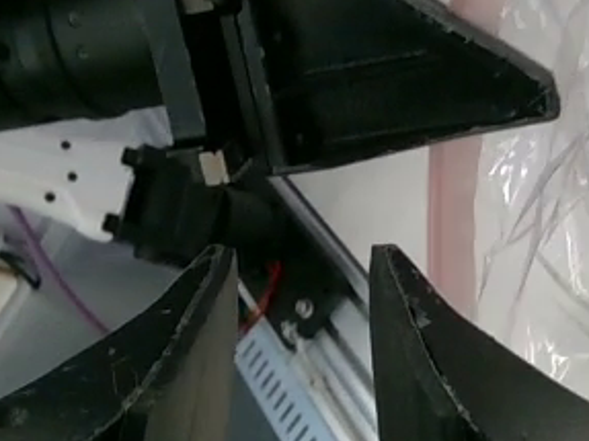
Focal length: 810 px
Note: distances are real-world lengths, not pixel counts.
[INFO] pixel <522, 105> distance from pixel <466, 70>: 1.9 cm
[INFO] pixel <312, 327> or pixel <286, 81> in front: Pixel <286, 81>
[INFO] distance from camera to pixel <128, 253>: 80.2 cm
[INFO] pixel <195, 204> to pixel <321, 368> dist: 14.9 cm
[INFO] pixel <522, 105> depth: 22.3 cm
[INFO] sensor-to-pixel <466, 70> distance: 22.1 cm
